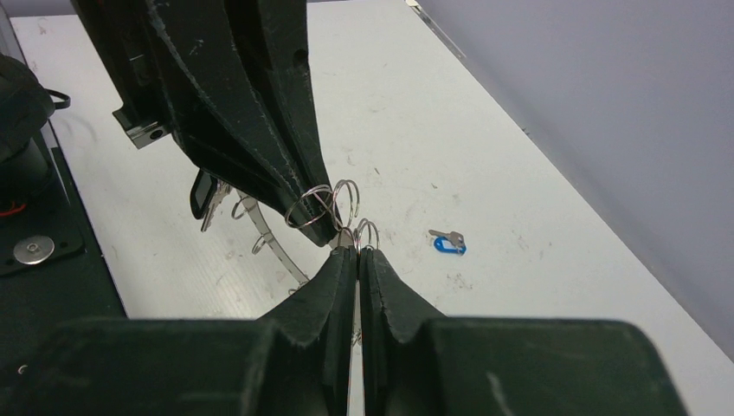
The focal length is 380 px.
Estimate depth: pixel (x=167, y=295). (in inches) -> 14.5 inches
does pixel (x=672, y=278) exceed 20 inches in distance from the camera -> yes
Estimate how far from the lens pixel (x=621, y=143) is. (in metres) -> 0.637 metres
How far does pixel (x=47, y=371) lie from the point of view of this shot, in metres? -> 0.031 metres
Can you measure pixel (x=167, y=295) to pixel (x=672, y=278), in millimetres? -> 773 millimetres
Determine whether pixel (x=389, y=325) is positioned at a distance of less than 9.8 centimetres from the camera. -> yes
